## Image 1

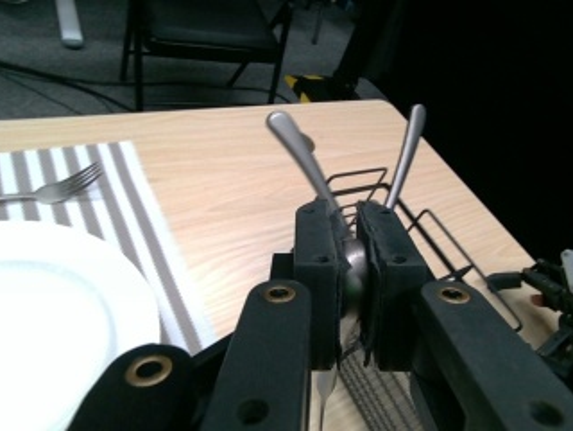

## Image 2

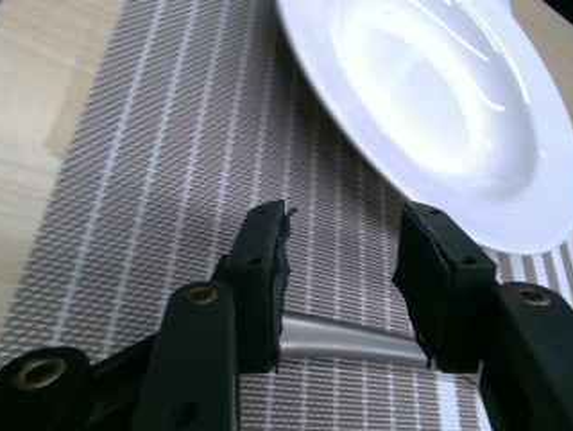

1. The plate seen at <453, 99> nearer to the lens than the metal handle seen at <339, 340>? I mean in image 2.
no
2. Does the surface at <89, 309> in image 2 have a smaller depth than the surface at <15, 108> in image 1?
yes
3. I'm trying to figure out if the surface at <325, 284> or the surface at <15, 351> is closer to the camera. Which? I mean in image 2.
the surface at <15, 351>
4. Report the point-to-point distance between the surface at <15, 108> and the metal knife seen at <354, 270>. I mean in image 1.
157.3 cm
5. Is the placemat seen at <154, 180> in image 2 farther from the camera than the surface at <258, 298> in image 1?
yes
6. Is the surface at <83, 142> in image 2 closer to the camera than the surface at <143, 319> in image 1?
yes
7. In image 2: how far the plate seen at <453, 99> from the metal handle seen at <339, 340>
17.7 cm
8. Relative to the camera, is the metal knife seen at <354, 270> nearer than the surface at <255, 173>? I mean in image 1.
yes
